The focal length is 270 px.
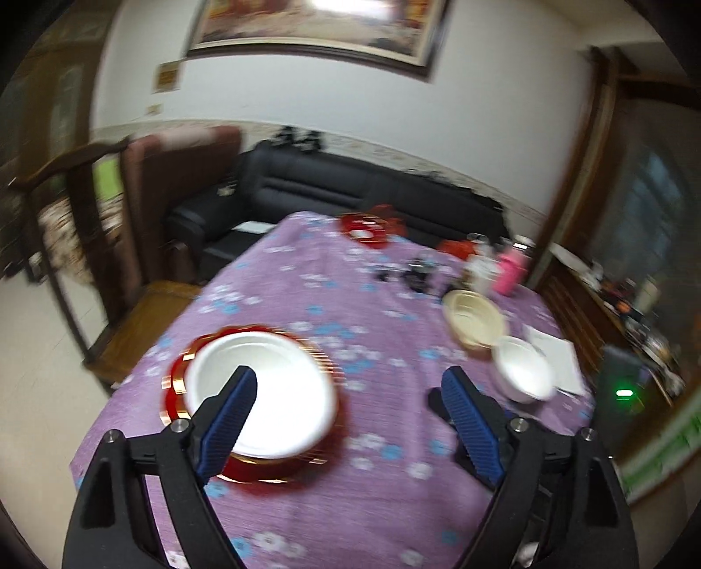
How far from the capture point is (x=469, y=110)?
1378 mm

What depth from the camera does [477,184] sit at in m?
1.654

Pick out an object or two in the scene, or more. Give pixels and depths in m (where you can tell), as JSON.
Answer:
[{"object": "white bowl", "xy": [523, 372], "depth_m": 0.455}, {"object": "white plate", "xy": [262, 385]}, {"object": "beige bowl", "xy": [473, 317], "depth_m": 0.564}]

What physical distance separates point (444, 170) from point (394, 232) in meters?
0.990

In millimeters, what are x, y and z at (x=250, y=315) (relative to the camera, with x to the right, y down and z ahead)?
(-159, 32, 412)

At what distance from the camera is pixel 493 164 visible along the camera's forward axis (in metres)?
1.561

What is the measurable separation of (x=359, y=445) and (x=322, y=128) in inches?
72.94

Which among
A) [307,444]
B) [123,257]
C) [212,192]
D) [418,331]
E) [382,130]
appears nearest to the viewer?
[307,444]

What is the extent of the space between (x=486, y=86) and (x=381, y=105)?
0.777 m

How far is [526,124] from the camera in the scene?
133.3 cm

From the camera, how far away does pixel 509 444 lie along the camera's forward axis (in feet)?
0.221

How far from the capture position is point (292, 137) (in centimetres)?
153.2

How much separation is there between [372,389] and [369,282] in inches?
11.06

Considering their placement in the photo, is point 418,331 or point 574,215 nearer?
point 418,331

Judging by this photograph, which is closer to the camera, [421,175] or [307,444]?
[307,444]

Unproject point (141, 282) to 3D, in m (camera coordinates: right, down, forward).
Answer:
(-0.735, -0.046, 0.744)

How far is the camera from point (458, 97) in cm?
133.7

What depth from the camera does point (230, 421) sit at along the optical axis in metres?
0.086
